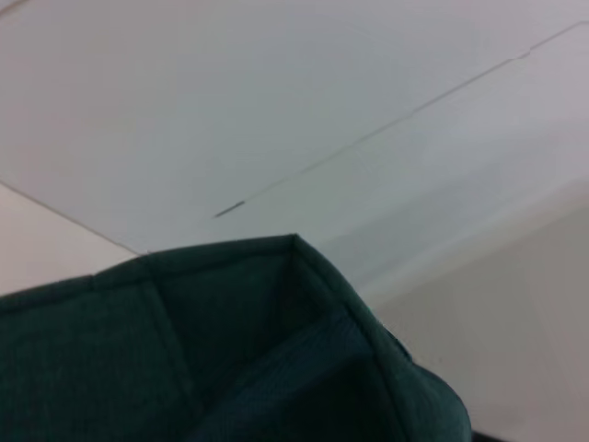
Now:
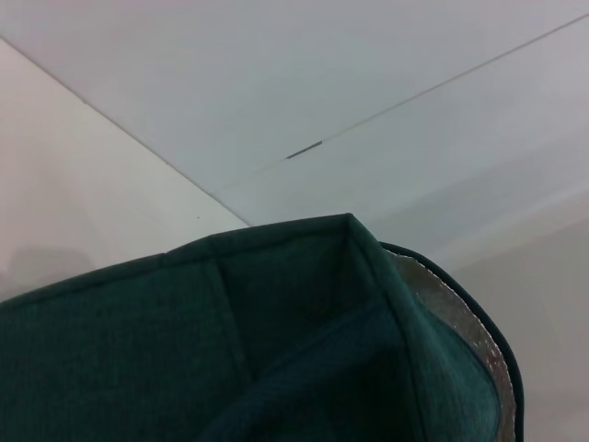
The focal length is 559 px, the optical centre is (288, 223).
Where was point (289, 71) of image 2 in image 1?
[203, 149]
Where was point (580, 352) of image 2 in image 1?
[511, 369]
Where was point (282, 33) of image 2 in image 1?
[192, 120]
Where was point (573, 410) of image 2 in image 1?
[511, 425]
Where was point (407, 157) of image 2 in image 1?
[326, 208]
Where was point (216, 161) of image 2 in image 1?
[144, 227]
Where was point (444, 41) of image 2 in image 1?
[339, 115]
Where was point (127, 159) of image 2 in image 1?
[56, 237]
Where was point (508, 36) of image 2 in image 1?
[396, 106]
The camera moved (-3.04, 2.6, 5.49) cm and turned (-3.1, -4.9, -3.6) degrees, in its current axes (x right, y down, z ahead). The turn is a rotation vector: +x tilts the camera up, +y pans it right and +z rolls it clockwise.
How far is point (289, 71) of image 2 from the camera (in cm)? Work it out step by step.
In image 1: (203, 149)
Lens distortion: small
Without the rotation = (203, 149) rotated by (3.1, 4.9, 3.6) degrees = (257, 115)
Disparity in y = 115 - 71 = 44 px
Pixels from centre = 115 - 223 = -108 px
Depth = (focal length * move down - pixels from centre * move ahead) / disparity = (559 * 2.6 - (-108) * 5.49) / 44 = (1453.4 - (-592.92)) / 44 = 2046.32 / 44 = 46.5 cm
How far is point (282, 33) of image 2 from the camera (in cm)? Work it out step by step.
In image 1: (192, 120)
Lens distortion: small
Without the rotation = (192, 120) rotated by (3.1, 4.9, 3.6) degrees = (247, 85)
Disparity in y = 85 - 33 = 52 px
Pixels from centre = 85 - 223 = -138 px
Depth = (focal length * move down - pixels from centre * move ahead) / disparity = (559 * 2.6 - (-138) * 5.49) / 52 = (1453.4 - (-757.62)) / 52 = 2211.02 / 52 = 42.5 cm
